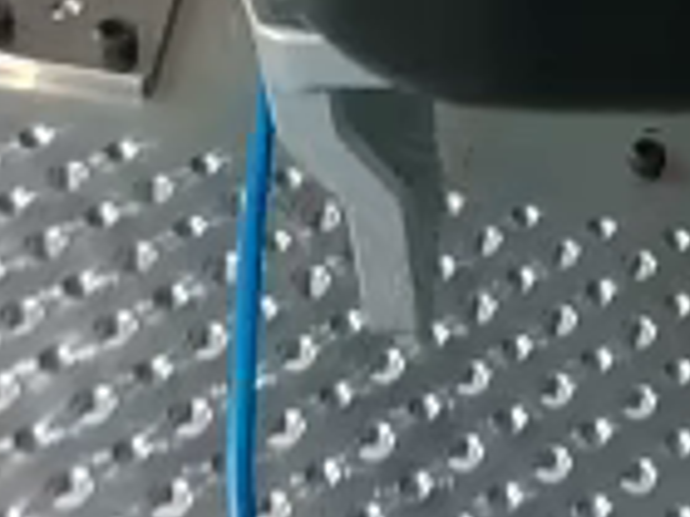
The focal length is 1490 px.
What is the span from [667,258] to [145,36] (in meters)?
0.146

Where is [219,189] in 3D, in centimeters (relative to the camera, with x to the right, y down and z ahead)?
(-3.0, -1.7, 37.3)

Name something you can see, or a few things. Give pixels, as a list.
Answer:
- cable [243,322]

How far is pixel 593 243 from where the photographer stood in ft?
1.224

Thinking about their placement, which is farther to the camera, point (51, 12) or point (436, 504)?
point (51, 12)

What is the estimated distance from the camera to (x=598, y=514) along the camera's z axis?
32.9cm

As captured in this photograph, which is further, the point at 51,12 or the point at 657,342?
the point at 51,12

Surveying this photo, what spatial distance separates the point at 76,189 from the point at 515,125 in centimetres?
11.1

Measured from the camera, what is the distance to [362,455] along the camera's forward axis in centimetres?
33.6

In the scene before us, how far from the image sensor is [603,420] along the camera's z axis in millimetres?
342

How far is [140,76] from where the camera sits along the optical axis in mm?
388

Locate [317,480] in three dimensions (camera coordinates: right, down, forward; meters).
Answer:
(-0.006, 0.048, 0.331)

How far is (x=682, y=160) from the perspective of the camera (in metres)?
0.393

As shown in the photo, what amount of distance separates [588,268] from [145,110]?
0.386ft

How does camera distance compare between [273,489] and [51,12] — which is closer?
[273,489]

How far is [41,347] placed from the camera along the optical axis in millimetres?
343

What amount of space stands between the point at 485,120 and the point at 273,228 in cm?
6.7

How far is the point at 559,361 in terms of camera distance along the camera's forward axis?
0.350 metres
